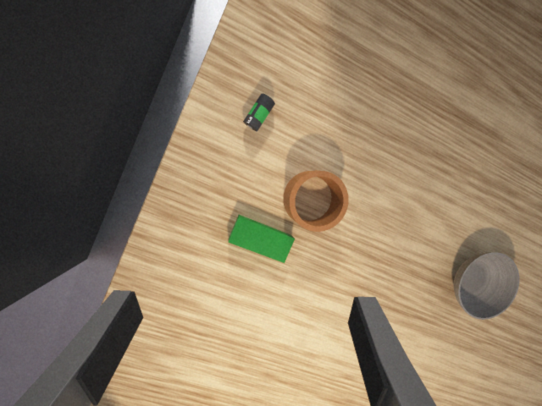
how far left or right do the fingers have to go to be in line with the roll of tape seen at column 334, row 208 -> Probably 10.8 centimeters right.
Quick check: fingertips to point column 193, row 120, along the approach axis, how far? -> Close to 33.1 centimeters.
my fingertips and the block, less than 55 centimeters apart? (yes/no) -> Yes.
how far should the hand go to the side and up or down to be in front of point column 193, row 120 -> Correction is 11.4 centimeters left and 0.6 centimeters up.
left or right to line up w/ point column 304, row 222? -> The answer is right.
